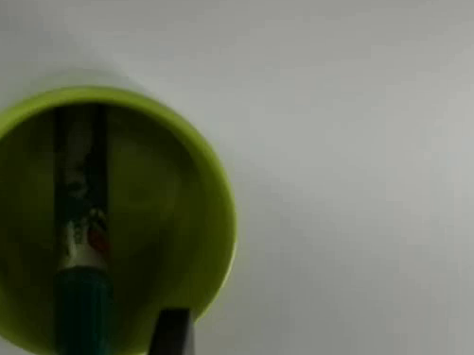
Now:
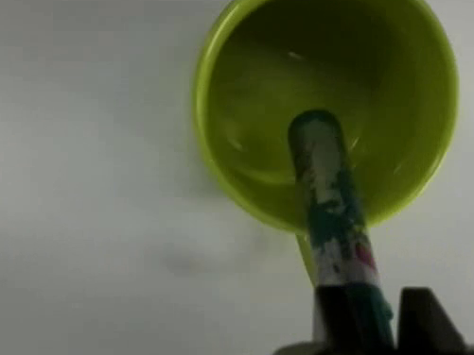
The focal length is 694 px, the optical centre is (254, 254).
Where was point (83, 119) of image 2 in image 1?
out of view
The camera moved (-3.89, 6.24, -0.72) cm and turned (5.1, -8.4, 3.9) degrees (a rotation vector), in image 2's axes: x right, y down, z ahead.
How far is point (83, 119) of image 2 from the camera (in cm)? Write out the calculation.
Same point in image 1: out of view, so can't triangulate
Estimated depth ≈ 30.0 cm
